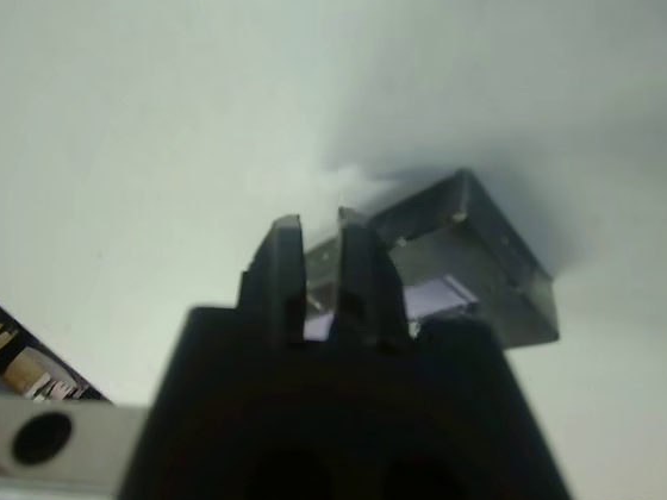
Check which of pixel x=82, y=83 and pixel x=567, y=27 is farther from the camera.
A: pixel x=82, y=83 B: pixel x=567, y=27
=> A
how far between pixel x=2, y=104 and pixel x=567, y=27
A: 22.4cm B: 63.4cm C: 13.3cm D: 37.7cm
=> A
Pixel x=108, y=66 closer than pixel x=67, y=193?
A: No B: Yes
=> B
I want the one farther from the camera, pixel x=524, y=185 or pixel x=220, y=188.
A: pixel x=220, y=188 B: pixel x=524, y=185
=> A
